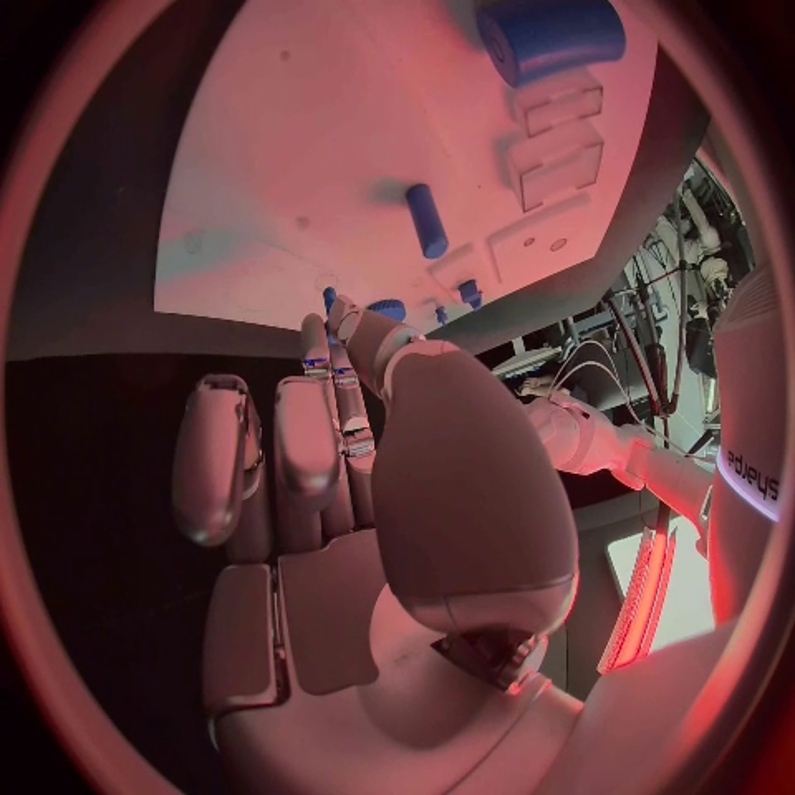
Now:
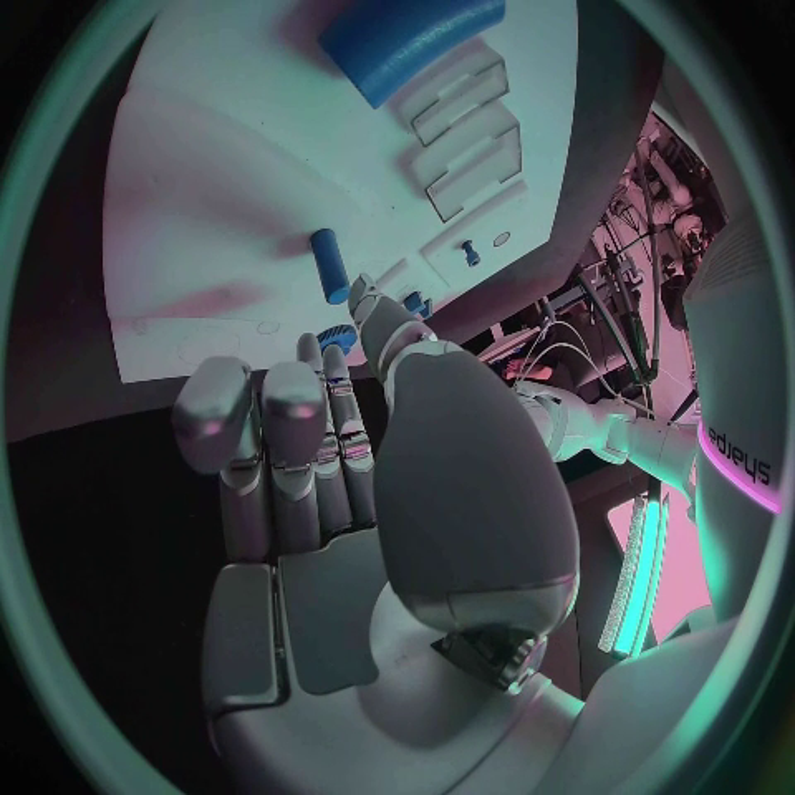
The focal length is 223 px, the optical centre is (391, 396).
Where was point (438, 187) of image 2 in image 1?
[530, 177]
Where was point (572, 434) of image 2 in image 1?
[595, 451]
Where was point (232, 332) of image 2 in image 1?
[292, 275]
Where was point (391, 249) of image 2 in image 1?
[467, 228]
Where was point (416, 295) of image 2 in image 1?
[473, 283]
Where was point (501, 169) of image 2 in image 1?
[580, 177]
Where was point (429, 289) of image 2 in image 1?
[484, 279]
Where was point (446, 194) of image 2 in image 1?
[533, 185]
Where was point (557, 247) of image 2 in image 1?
[598, 266]
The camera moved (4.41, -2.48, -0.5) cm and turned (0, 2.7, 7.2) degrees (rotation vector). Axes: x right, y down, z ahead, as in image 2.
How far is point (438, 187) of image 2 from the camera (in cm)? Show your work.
Match in image 1: (530, 177)
Lens distortion: too large to triangulate
Depth ≈ 11.3 cm
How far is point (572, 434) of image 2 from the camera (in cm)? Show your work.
Match in image 1: (595, 451)
Lens distortion: too large to triangulate
Depth ≈ 32.2 cm
